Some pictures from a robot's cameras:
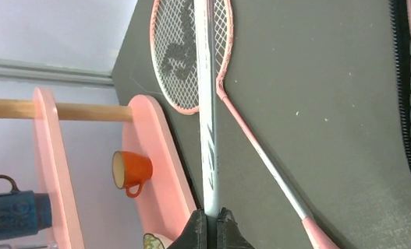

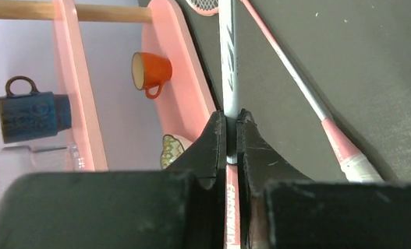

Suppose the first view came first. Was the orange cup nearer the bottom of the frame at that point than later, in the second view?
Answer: yes
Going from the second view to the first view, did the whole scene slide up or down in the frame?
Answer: down
